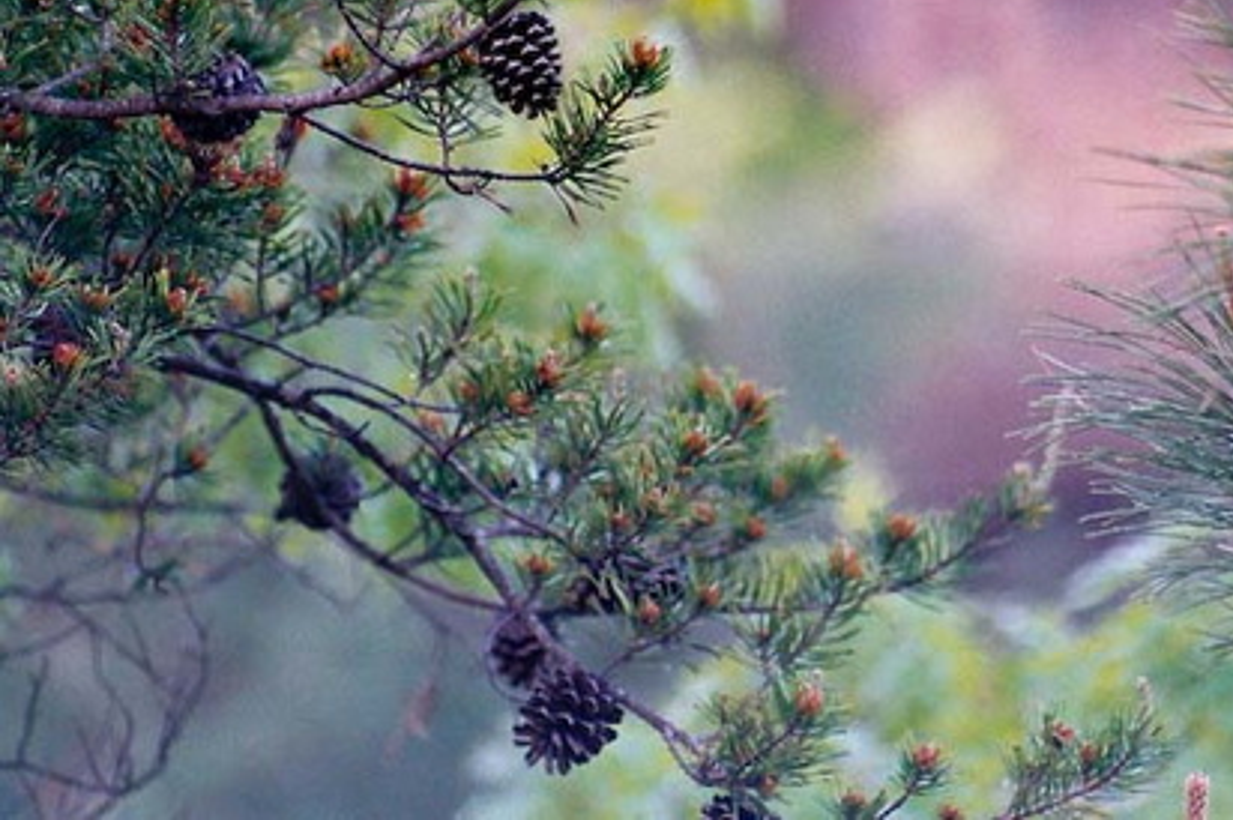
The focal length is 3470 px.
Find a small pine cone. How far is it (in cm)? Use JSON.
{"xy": [567, 719], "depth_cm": 158.7}
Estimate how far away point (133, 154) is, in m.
1.56
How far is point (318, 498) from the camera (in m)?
1.73
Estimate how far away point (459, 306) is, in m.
1.69
